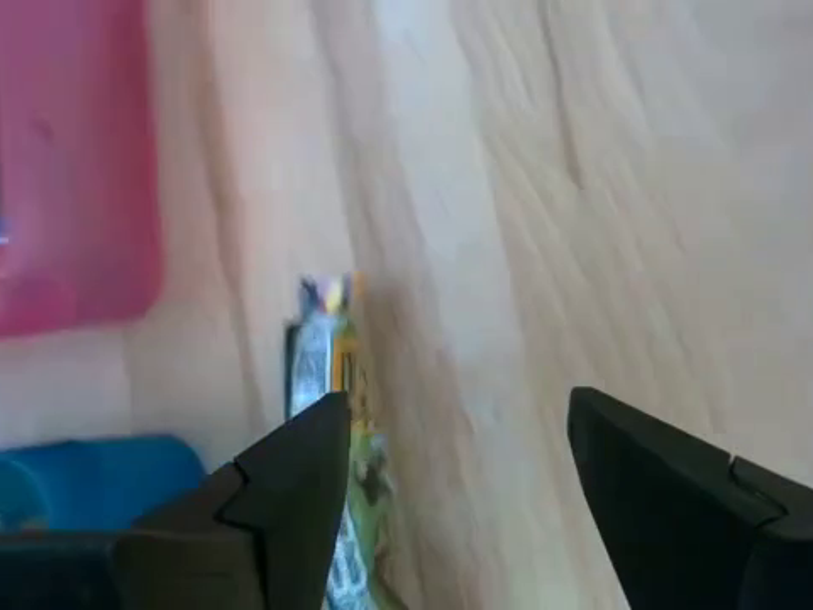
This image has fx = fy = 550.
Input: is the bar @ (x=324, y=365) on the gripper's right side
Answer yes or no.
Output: no
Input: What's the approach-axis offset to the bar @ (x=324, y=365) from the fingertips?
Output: Roughly 0.036 metres.
